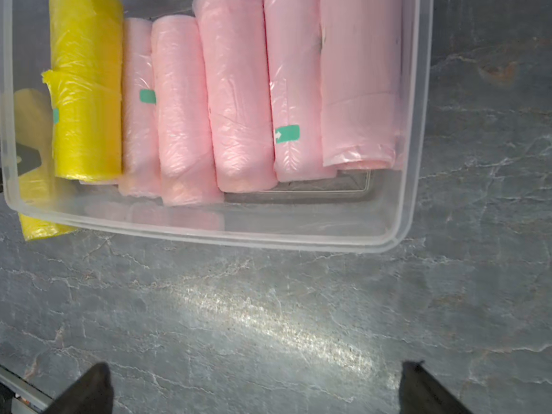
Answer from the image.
* **distance from camera to the yellow roll at (82, 80) (mm):** 229
* **the yellow roll at (82, 80) left or right of hand:** left
* **finger-to-green label at (289, 132) gap (mm):** 159
